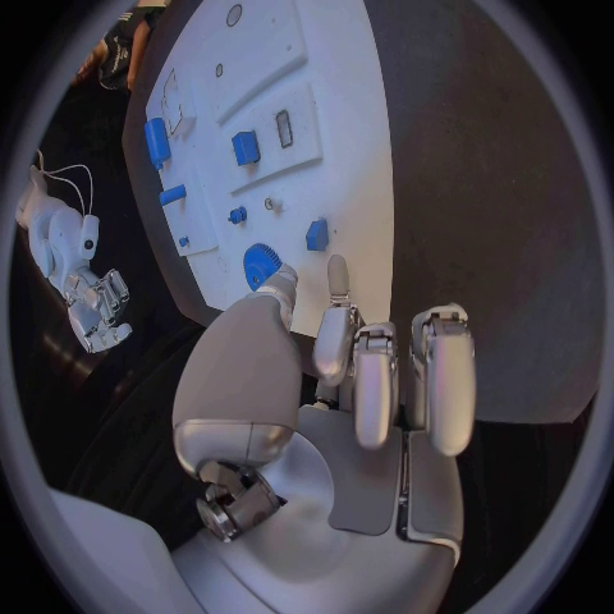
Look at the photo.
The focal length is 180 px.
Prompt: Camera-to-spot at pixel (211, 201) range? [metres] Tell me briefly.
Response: Approximately 0.200m.

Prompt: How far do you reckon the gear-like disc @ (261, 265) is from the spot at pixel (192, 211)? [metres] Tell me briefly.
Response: I get 0.146m.

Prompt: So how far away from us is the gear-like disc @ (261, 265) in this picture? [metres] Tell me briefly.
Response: Close to 0.194m.

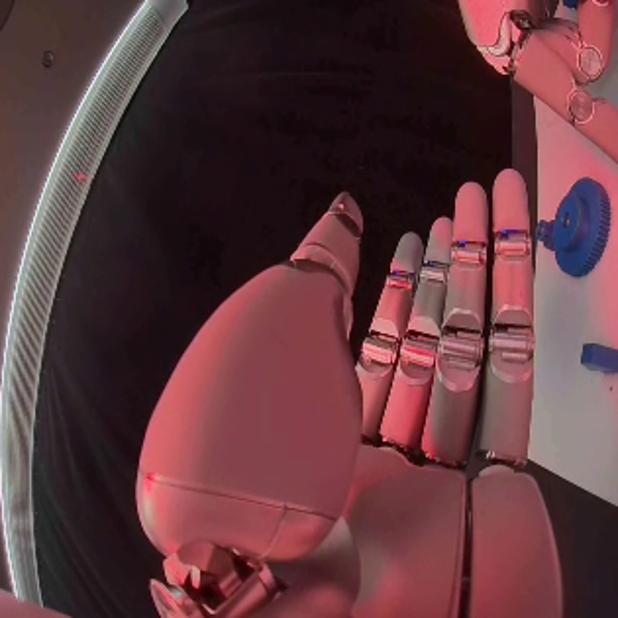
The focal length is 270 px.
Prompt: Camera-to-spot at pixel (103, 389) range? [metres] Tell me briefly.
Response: Approximately 0.676m.

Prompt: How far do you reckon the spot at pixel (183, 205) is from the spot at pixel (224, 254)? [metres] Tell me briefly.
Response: I get 0.205m.

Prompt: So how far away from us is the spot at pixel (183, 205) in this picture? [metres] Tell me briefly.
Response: Close to 0.681m.

